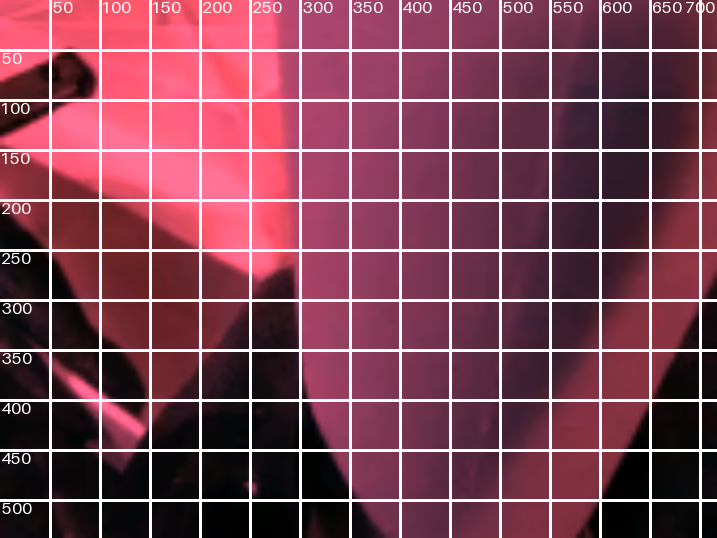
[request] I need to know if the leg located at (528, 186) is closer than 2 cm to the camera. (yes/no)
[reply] No
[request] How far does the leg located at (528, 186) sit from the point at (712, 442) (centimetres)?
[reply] 3.7 cm
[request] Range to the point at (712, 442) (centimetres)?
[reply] 6.3 cm
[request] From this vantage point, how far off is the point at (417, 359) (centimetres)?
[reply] 5.8 cm
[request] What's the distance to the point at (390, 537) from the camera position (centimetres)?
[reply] 7.4 cm
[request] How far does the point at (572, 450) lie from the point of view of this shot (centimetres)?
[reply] 6.4 cm
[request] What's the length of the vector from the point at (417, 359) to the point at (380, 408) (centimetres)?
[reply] 0.9 cm
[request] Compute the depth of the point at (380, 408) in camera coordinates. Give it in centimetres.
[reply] 6.4 cm
